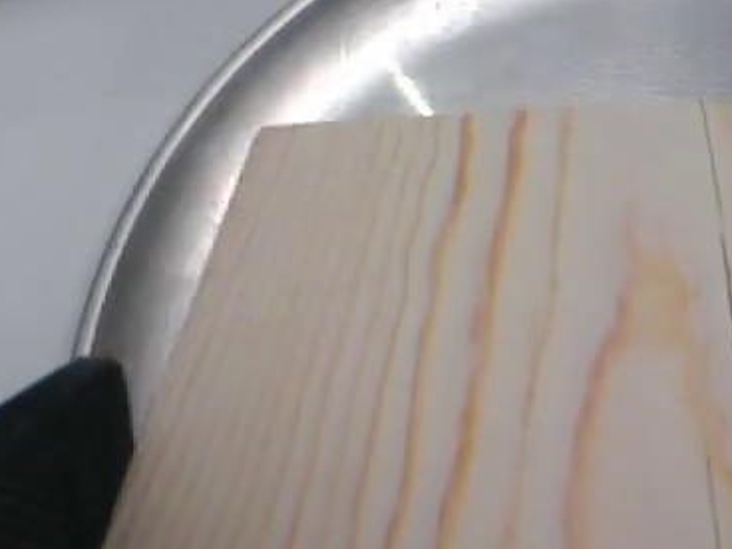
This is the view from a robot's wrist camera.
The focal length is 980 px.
### How much further away from here is the spot at (607, 150) than the spot at (518, 472)?
3cm

### Camera distance of the spot at (462, 289)?
11cm

### the camera and the spot at (0, 4) more than 11cm apart? (Y/N)
Y

### Work out how far the spot at (14, 380) is from the camera's viewpoint.
23cm

### which of the spot at (66, 62) and the spot at (629, 233) does the camera see from farther away
The spot at (66, 62)

